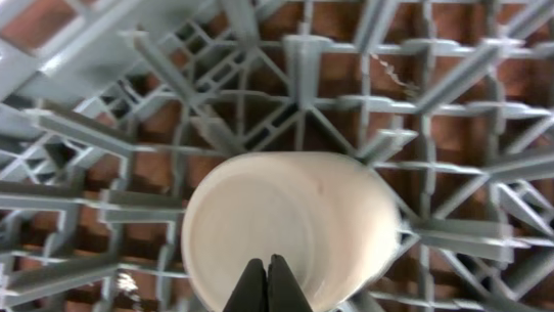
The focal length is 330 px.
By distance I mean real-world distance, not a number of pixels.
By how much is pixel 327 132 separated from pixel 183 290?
5.26 inches

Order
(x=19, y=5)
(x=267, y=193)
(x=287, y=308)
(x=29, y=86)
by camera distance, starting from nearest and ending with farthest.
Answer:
(x=287, y=308) < (x=267, y=193) < (x=19, y=5) < (x=29, y=86)

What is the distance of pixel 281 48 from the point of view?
0.220m

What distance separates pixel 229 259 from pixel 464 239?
9.6 cm

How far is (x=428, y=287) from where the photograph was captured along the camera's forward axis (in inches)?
7.15

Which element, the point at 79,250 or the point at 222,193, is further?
the point at 79,250

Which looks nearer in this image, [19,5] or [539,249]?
[19,5]

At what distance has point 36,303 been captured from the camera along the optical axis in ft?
0.663

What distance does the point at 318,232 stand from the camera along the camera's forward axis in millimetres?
111

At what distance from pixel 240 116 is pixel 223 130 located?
69mm

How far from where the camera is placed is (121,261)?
20.1 centimetres

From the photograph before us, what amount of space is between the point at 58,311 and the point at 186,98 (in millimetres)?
158

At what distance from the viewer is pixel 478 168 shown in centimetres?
19.9

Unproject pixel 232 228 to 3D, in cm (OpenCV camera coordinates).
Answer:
(-1.7, 2.7, 12.1)

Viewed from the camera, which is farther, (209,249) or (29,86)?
(29,86)

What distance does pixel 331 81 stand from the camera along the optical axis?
220mm

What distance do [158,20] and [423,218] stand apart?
0.657 feet

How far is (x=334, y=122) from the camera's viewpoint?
0.212 meters

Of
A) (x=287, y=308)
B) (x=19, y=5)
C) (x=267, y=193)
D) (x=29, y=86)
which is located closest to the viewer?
(x=287, y=308)

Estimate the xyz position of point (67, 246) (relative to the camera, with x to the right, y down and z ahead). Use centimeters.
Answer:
(-13.6, 5.9, 20.7)

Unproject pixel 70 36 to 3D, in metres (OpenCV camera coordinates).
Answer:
(-0.115, -0.066, 0.179)

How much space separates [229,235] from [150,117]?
137 millimetres

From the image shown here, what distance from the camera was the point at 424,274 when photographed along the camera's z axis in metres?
0.186
